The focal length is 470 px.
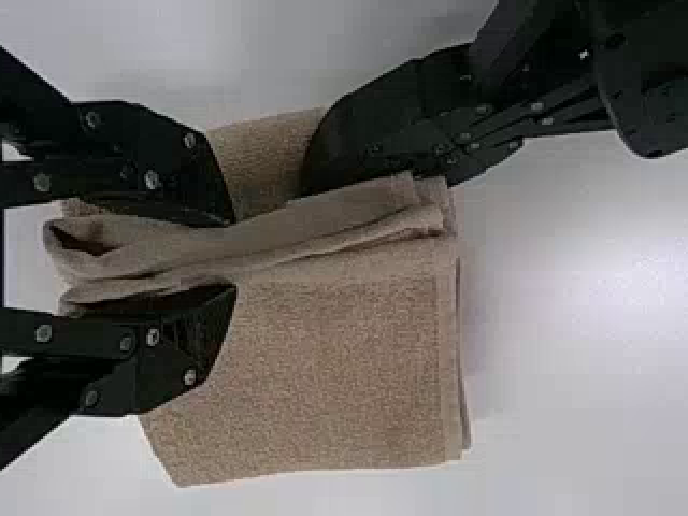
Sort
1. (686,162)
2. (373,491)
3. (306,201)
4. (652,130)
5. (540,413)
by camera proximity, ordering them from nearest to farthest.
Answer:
(652,130) < (306,201) < (686,162) < (540,413) < (373,491)

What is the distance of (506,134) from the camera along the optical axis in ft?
0.548

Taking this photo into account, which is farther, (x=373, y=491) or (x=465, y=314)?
(x=373, y=491)

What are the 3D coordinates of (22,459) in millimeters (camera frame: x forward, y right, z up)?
(335, -213, -135)

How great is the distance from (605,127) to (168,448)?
25.9 centimetres

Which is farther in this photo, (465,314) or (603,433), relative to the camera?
(603,433)

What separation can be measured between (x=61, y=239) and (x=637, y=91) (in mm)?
213

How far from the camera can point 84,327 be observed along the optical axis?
0.139m

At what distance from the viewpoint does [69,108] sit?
0.131m

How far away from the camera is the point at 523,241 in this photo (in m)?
0.248

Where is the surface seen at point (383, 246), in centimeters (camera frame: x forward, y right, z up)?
(20.3, 1.8, 0.5)

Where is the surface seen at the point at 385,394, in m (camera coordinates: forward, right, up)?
(0.241, 0.022, -0.071)

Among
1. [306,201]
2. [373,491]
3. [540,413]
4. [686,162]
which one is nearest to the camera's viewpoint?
[306,201]

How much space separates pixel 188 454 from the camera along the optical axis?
0.258m

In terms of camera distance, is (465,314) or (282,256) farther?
(465,314)

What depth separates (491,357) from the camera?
0.289 meters

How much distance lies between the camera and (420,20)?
0.197 m

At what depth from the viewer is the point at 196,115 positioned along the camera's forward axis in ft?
0.720

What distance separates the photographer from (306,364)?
244mm

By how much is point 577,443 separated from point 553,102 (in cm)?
28.3

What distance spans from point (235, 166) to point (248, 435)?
14.2 cm

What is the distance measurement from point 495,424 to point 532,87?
24.8 cm

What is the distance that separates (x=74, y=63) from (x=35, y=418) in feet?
0.498
